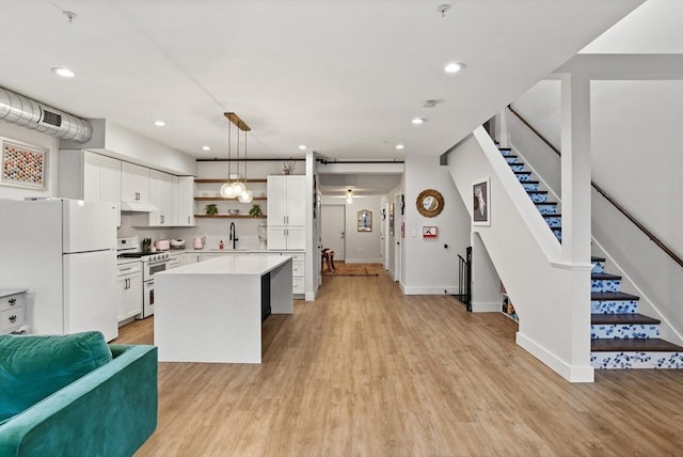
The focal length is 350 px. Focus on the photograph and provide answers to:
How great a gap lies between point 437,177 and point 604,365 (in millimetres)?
4141

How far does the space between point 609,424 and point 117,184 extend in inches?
232

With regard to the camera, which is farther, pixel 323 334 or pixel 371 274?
pixel 371 274

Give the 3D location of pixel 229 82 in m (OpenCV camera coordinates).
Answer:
(-1.00, -1.31, 3.18)

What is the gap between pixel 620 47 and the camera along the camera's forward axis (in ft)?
14.1

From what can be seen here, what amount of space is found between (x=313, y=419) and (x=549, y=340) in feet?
7.78

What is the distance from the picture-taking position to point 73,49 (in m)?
2.60

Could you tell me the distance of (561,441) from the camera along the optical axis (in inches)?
84.9

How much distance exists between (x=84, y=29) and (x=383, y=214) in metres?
9.50

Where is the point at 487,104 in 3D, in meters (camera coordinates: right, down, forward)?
(1.54, -1.31, 3.73)

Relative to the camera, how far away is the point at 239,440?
2.17m

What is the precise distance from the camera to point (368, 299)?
635 cm

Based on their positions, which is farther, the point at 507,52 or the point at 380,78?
the point at 380,78

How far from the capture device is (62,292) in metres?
3.45

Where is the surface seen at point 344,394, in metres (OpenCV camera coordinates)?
(0.02, 1.30, 2.77)

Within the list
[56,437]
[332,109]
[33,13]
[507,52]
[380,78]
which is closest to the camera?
[56,437]

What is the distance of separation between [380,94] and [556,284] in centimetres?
243

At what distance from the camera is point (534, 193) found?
15.8 feet

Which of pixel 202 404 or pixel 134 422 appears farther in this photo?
pixel 202 404

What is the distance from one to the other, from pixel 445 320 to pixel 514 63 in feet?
11.0

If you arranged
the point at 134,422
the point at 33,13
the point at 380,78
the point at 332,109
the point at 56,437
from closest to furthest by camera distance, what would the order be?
the point at 56,437 < the point at 134,422 < the point at 33,13 < the point at 380,78 < the point at 332,109

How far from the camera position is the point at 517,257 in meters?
3.95

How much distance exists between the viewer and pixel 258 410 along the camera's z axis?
2.53 m
